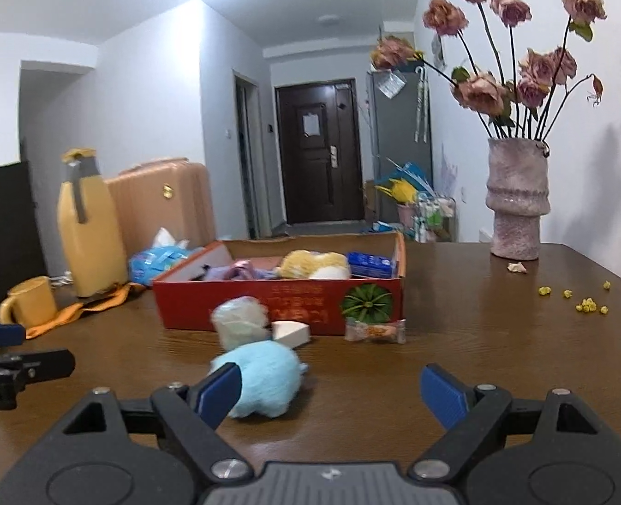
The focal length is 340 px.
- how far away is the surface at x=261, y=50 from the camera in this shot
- 4.24 m
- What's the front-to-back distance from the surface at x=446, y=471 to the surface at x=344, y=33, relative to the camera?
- 3.87 m
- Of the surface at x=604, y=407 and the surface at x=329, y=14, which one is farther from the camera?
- the surface at x=329, y=14
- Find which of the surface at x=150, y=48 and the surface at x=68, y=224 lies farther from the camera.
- the surface at x=150, y=48
